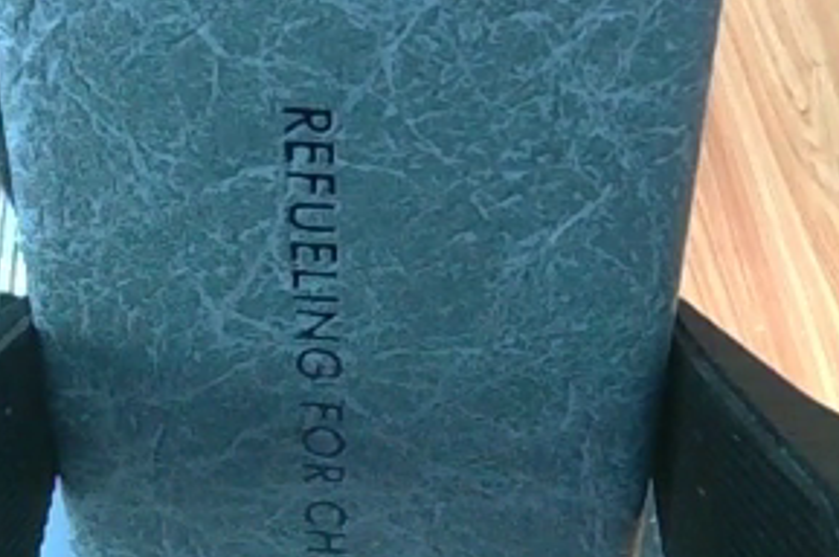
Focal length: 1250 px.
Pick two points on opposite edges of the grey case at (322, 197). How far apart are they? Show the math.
Physical span ≈ 6.1 cm
Endpoints: (15, 191), (685, 206)
Span in the image = √((685 - 15)² + (206 - 191)²) = 670 px
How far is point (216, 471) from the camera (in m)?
0.126
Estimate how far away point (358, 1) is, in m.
0.104
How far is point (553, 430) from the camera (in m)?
0.122
